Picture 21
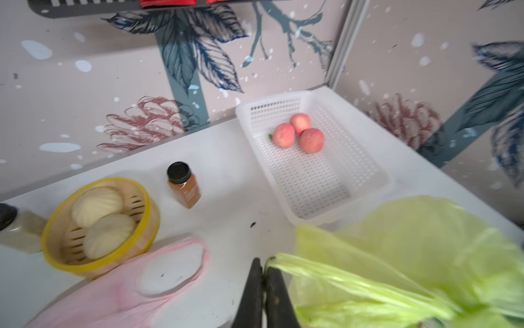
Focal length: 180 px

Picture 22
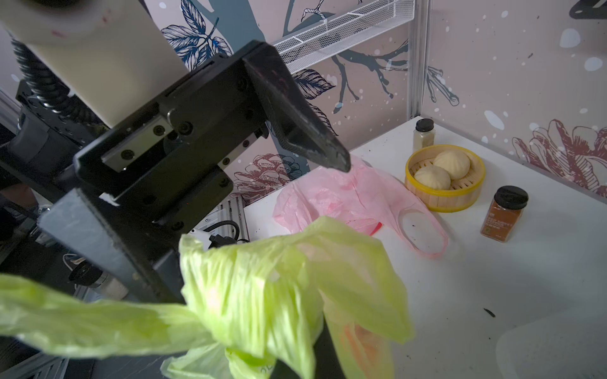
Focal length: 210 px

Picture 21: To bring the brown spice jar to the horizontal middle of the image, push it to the right.
